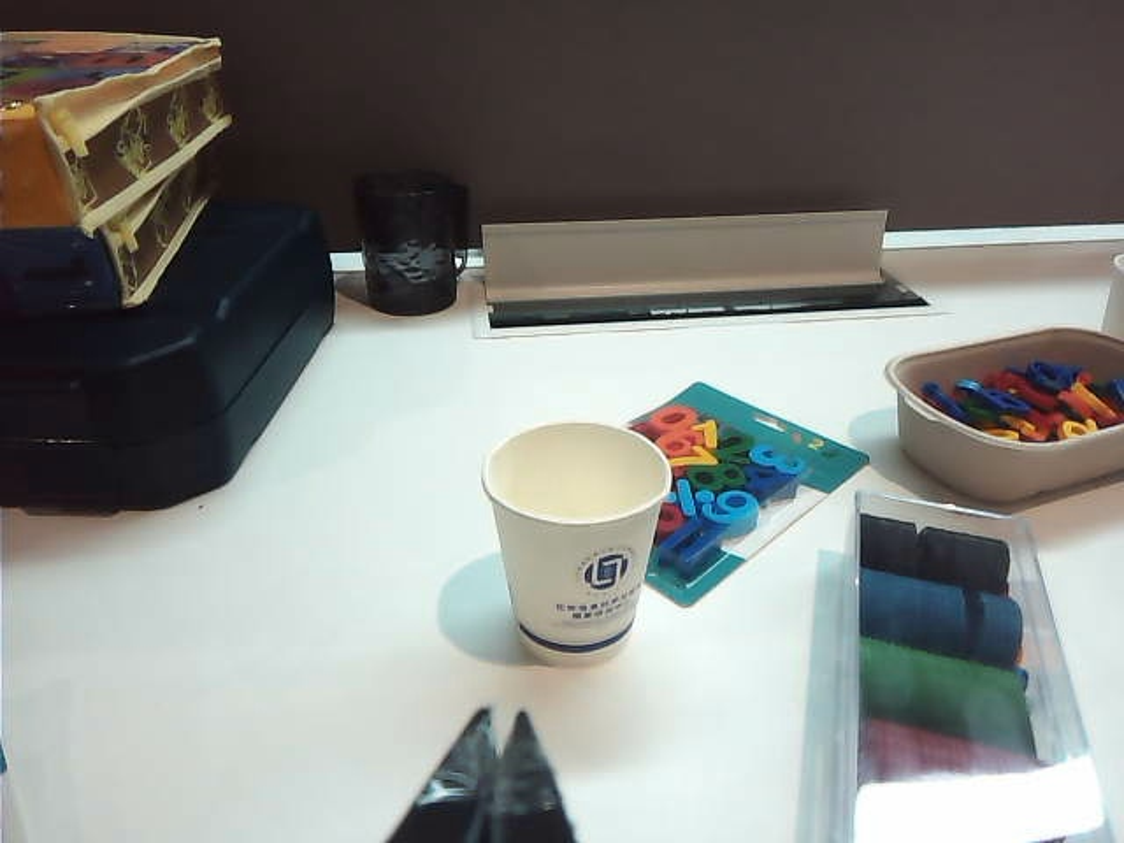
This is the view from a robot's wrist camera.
Would the paper cup go between two walls 3 cm apart? Answer yes or no.
no
how long the paper cup in real life
(Unit: centimeters)
9.8
